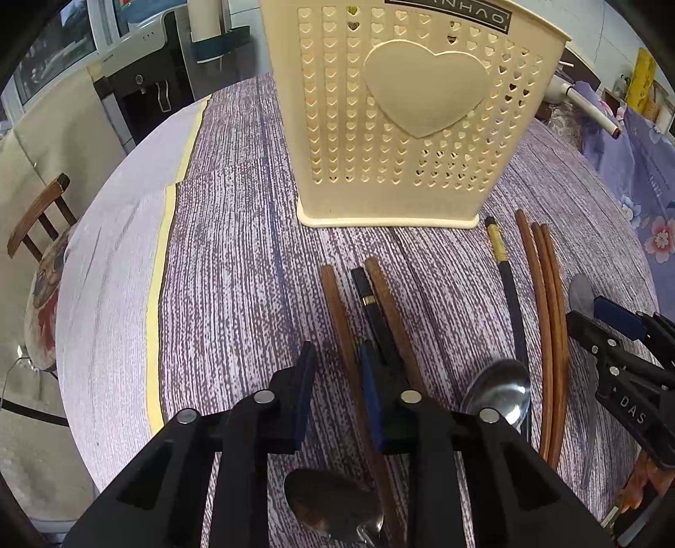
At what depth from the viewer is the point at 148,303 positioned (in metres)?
0.139

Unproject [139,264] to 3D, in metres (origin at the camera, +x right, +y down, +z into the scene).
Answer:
(-0.152, -0.014, 0.154)

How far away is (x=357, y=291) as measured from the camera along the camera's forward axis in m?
0.143

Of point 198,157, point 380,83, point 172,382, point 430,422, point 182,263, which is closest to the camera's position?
point 430,422

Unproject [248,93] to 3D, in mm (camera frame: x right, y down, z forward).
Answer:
(-140, -294, 304)

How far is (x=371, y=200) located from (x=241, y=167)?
12.8 centimetres

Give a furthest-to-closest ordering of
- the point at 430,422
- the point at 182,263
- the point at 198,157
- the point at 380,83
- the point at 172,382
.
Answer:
the point at 198,157 > the point at 182,263 > the point at 172,382 > the point at 380,83 > the point at 430,422

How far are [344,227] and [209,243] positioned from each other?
0.093 metres

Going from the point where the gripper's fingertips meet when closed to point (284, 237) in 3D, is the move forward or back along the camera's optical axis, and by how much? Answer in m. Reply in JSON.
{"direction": "forward", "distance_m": 0.031}

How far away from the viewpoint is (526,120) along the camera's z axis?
86 mm

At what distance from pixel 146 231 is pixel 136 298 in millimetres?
63

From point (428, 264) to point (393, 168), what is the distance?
61mm

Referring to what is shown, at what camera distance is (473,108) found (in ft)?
0.284

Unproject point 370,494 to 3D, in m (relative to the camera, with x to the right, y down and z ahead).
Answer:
(0.015, 0.099, 0.091)

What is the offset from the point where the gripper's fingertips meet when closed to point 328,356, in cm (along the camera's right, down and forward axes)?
(-0.5, 0.2, -0.5)

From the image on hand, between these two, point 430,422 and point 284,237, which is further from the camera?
point 284,237

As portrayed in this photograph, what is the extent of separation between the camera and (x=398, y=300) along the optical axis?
0.140 meters

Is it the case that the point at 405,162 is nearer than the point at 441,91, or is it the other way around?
the point at 441,91

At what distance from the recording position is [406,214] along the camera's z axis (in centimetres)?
15.9

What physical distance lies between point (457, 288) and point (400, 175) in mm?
73

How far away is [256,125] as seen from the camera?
0.791 ft

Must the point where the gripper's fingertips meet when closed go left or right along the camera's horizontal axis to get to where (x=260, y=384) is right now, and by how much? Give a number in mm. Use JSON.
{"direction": "left", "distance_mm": 39}

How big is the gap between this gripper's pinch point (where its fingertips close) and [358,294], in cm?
3.3

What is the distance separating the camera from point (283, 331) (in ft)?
0.433

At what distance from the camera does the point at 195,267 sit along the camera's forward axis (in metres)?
0.151

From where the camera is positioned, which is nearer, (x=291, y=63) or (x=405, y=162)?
(x=291, y=63)

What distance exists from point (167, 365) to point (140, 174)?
23.3 centimetres
